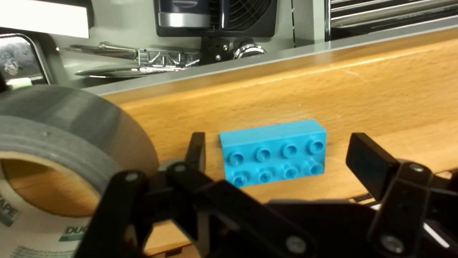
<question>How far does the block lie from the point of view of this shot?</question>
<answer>That's 16.0 centimeters.</answer>
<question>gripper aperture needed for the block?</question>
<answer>Roughly 3.5 centimeters.</answer>
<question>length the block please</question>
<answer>6.3 centimeters.</answer>
